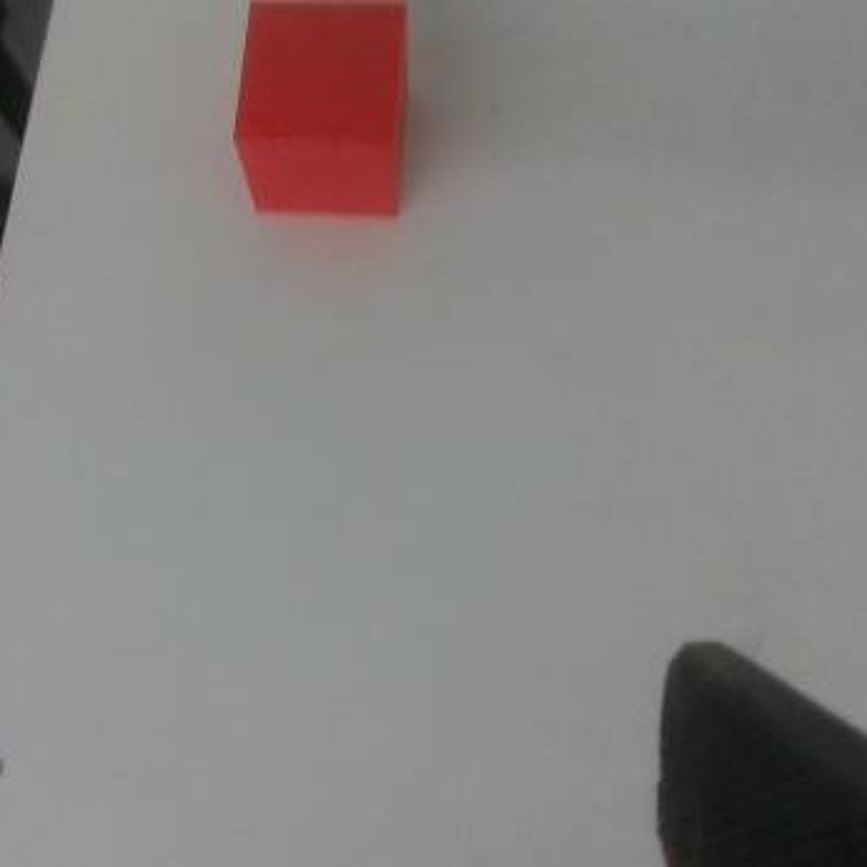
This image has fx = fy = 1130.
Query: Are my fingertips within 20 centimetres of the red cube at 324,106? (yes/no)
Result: No
